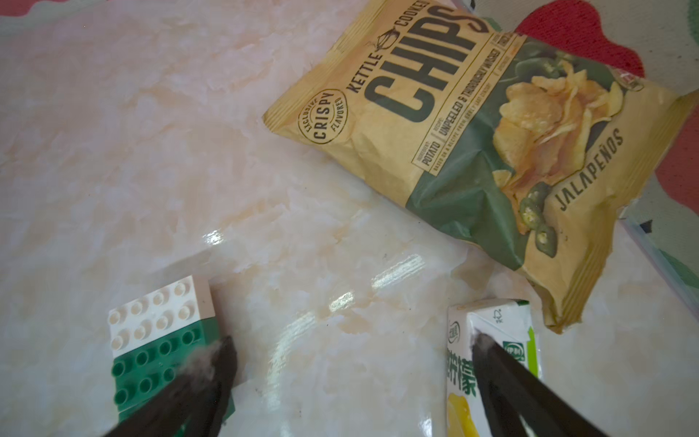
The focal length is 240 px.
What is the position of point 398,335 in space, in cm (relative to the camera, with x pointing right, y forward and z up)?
(4.2, 20.3, -9.3)

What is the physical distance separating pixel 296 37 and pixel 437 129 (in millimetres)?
232

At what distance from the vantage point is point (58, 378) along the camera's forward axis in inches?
8.10

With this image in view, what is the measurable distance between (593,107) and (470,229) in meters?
0.112

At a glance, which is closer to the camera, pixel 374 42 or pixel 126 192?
pixel 374 42

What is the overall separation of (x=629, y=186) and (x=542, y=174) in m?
0.066

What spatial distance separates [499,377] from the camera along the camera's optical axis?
0.277 feet

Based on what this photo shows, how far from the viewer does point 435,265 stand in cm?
21.8

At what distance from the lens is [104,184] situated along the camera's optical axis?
25.5 cm

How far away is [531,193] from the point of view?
0.168 m

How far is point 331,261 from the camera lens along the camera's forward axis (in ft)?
0.730

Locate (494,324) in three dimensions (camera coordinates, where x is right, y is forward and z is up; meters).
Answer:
(0.097, 0.162, -0.067)

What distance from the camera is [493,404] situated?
86 mm

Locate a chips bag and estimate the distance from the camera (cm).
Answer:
(472, 132), 16.5 cm

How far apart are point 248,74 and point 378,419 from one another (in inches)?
13.66

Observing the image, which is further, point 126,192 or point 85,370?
point 126,192

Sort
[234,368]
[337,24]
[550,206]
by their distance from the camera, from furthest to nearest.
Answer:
[337,24]
[550,206]
[234,368]

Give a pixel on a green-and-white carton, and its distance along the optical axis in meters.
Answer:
[462,369], 0.162 meters

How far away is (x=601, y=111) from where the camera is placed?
169 millimetres
